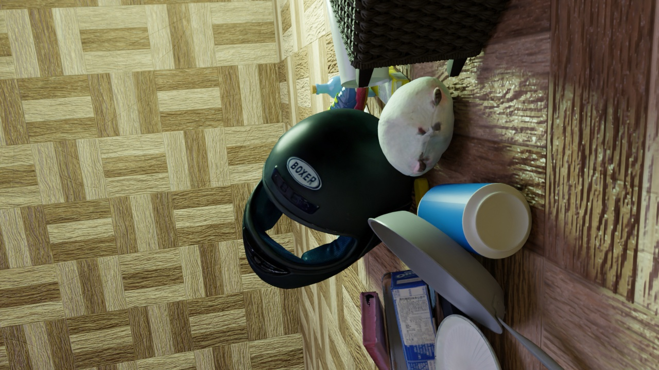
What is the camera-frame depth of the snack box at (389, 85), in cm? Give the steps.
Edge pixels: (401, 72), (378, 97)
Real span parallel to the image plane ~ 6.1 cm
Apparent span = sqrt((401 - 378)**2 + (97 - 72)**2) = 34 px
Focal length ~ 470 px
Distance = focal length * real span / apparent span = 470 * 6.1 / 34 = 84.3 cm
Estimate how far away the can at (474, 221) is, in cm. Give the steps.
Edge pixels: (417, 214), (531, 215)
Real span parallel to the image plane ~ 13.3 cm
Apparent span = sqrt((531 - 417)**2 + (215 - 214)**2) = 114 px
Distance = focal length * real span / apparent span = 470 * 13.3 / 114 = 54.8 cm
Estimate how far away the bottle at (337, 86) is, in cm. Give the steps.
Edge pixels: (312, 92), (372, 90)
Real span parallel to the image plane ~ 12.3 cm
Apparent span = sqrt((372 - 312)**2 + (92 - 90)**2) = 60 px
Distance = focal length * real span / apparent span = 470 * 12.3 / 60 = 96.3 cm
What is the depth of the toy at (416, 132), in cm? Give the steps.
Edge pixels: (417, 78), (417, 176)
Real span parallel to the image plane ~ 14.1 cm
Apparent span = 176 - 78 = 98 px
Distance = focal length * real span / apparent span = 470 * 14.1 / 98 = 67.6 cm
